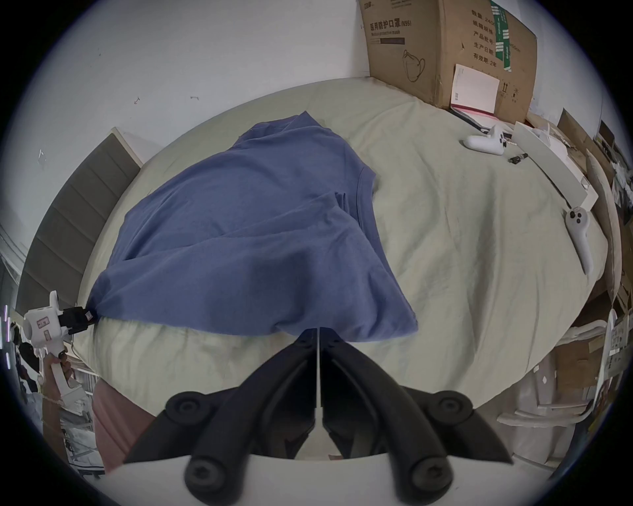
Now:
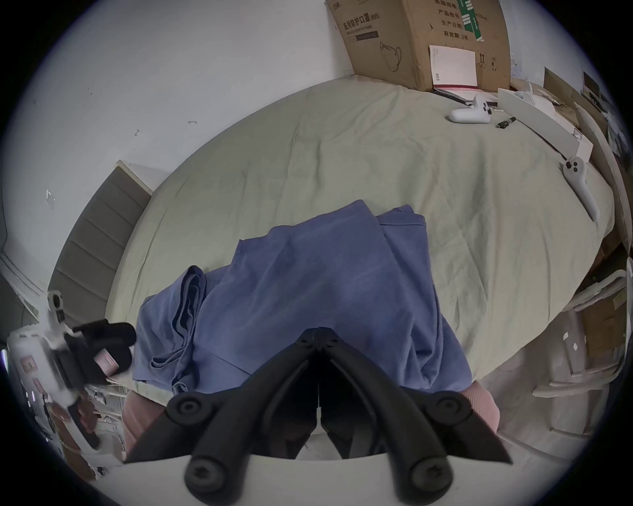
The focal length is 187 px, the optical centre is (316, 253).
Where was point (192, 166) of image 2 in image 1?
[185, 144]
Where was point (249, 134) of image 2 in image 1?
[249, 120]
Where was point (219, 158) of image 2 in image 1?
[213, 141]
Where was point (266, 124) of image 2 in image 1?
[270, 112]
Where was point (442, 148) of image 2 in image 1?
[454, 175]
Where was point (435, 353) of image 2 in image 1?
hidden
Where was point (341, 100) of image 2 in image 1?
[353, 101]
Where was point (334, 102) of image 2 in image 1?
[345, 102]
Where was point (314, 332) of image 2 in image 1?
on the gripper
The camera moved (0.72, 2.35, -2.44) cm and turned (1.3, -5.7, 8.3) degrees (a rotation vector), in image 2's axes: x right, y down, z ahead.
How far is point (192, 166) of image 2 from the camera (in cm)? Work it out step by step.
Same point in image 1: (185, 144)
Lens distortion: too large to triangulate
Estimated depth ≈ 64.9 cm
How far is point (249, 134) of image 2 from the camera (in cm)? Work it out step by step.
Same point in image 1: (249, 120)
Lens distortion: too large to triangulate
Estimated depth ≈ 53.2 cm
